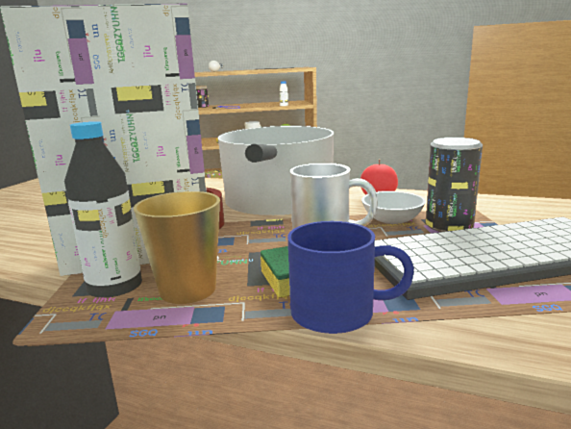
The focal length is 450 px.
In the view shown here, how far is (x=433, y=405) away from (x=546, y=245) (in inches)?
39.80

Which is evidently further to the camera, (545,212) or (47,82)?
(545,212)

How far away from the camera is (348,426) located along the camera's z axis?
1314 millimetres

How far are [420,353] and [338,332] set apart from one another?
7.2cm

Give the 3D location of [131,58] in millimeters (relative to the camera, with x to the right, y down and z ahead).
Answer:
(-169, -171, 497)

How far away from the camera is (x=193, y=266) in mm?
458

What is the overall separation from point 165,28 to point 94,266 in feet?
0.884

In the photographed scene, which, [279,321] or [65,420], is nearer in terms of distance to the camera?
[279,321]

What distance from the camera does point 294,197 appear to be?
1.935 ft

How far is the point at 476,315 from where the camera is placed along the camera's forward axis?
43.1 cm

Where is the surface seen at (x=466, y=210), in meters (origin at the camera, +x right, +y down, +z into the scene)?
(0.244, -0.006, 0.615)

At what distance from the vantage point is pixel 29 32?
464mm

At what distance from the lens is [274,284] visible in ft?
1.584

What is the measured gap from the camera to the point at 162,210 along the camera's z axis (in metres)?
0.503

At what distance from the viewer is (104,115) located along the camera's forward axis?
507mm

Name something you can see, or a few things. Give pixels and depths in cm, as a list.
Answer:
- pot [272,175]: 71.3 cm
- bottle [101,215]: 46.4 cm
- cup [181,243]: 44.3 cm
- can [453,184]: 60.4 cm

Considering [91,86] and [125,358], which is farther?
[125,358]

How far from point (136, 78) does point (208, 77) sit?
2.352 m
